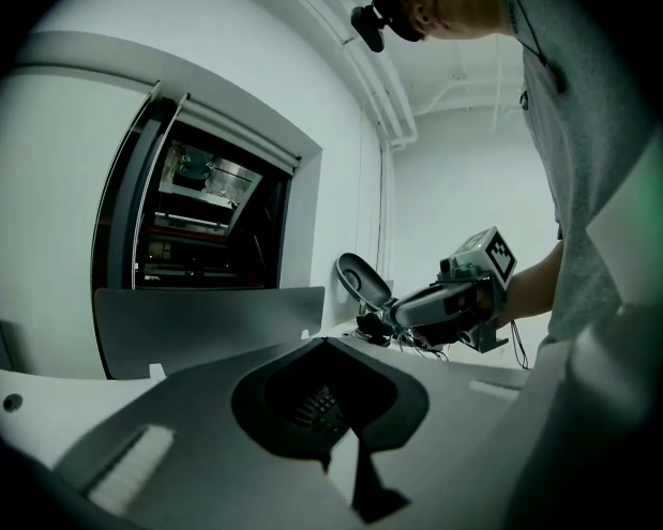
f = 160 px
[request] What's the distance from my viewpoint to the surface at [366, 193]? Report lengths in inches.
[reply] Approximately 55.0 inches.
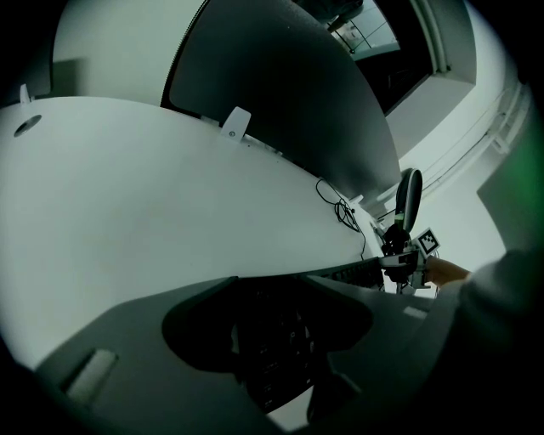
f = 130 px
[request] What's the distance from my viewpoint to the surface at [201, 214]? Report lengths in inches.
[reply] Approximately 4.7 inches.
